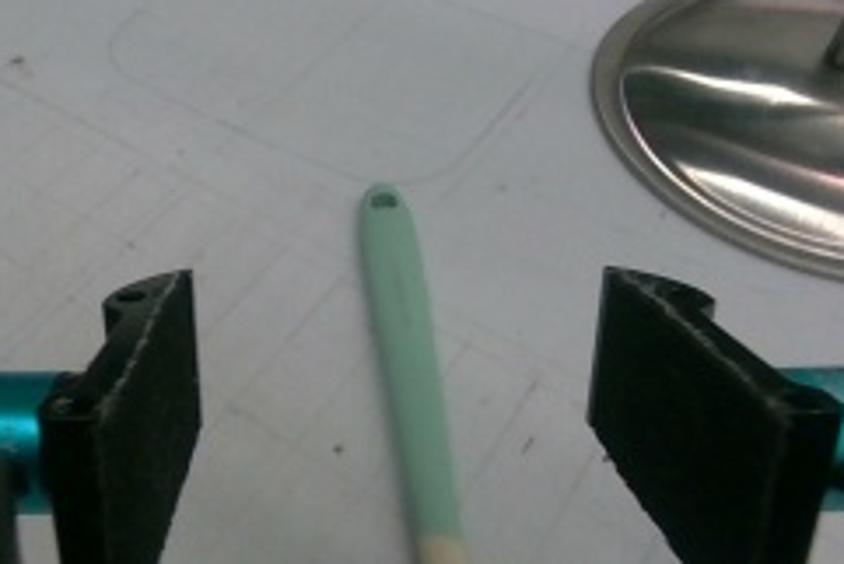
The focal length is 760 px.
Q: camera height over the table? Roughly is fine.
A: ~166 mm
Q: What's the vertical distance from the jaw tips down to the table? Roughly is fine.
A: ~72 mm
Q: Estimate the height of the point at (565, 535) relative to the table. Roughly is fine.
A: ~0 mm
